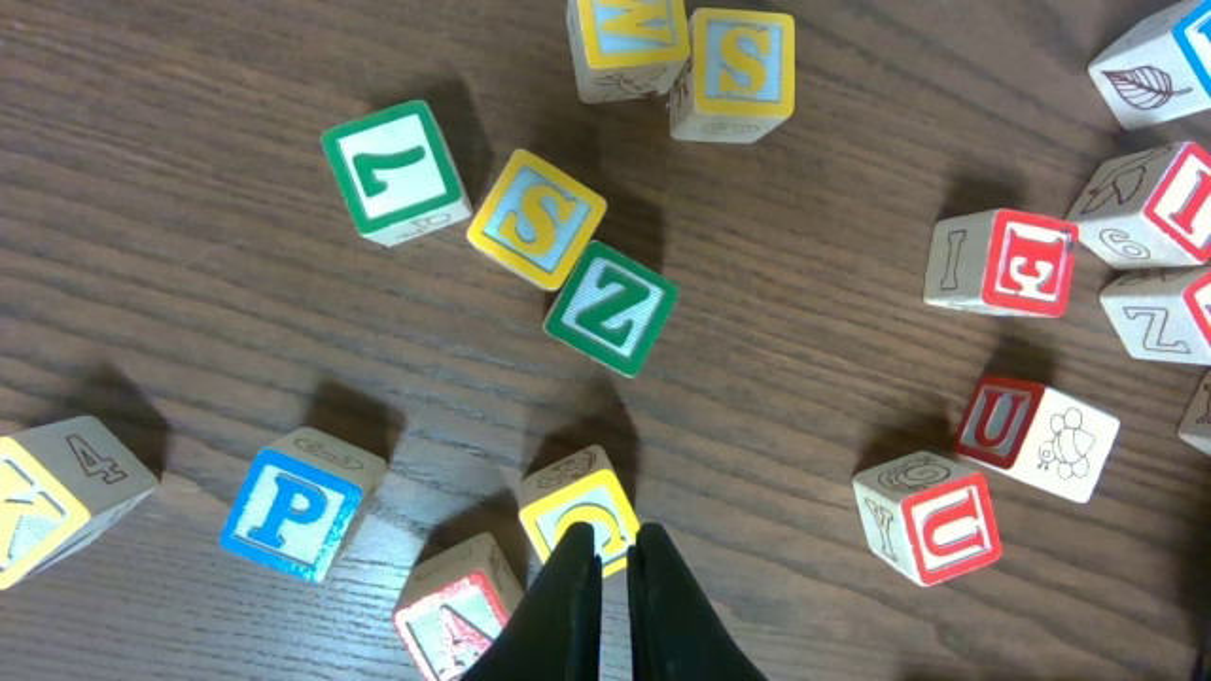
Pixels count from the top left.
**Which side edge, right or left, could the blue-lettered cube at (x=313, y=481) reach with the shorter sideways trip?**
left

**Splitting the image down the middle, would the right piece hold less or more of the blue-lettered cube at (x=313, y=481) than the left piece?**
less

